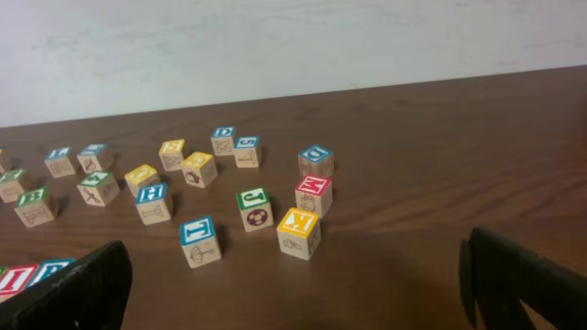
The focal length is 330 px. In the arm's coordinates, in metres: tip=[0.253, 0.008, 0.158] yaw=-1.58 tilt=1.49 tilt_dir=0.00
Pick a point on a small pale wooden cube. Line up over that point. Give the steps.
Small pale wooden cube: pixel (198, 166)
Where the gripper would land: below the picture
Gap right in the picture ≈ -0.124 m
Gap up in the picture ≈ 0.266 m
Picture right, in the arm's axes = (cos(yaw), sin(yaw)) = (cos(-1.58), sin(-1.58)) = (-0.009, -1.000)
Picture up, in the arm's axes = (-sin(yaw), cos(yaw)) = (1.000, -0.009)
Move = gap right × picture right + gap up × picture up = -0.124 × (-0.009, -1.000) + 0.266 × (1.000, -0.009) = (0.267, 0.122) m
New position = tip + move = (0.253, 0.008) + (0.267, 0.122) = (0.520, 0.130) m
Length of the move = √(0.267² + 0.122²) = 0.294 m
Lined up before the move (within 0.02 m)? 0.294 ≥ 0.02, so no
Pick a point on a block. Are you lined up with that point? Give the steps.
Block: pixel (298, 228)
Where the gripper would land: below the picture
Gap right in the picture ≈ -0.007 m
Gap up in the picture ≈ 0.155 m
Picture right, in the arm's axes = (cos(yaw), sin(yaw)) = (cos(-1.58), sin(-1.58)) = (-0.009, -1.000)
Picture up, in the arm's axes = (-sin(yaw), cos(yaw)) = (1.000, -0.009)
Move = gap right × picture right + gap up × picture up = -0.007 × (-0.009, -1.000) + 0.155 × (1.000, -0.009) = (0.155, 0.006) m
New position = tip + move = (0.253, 0.008) + (0.155, 0.006) = (0.408, 0.014) m
Length of the move = √(0.155² + 0.006²) = 0.155 m
Lined up (within 0.02 m)? 0.155 ≥ 0.02, so no
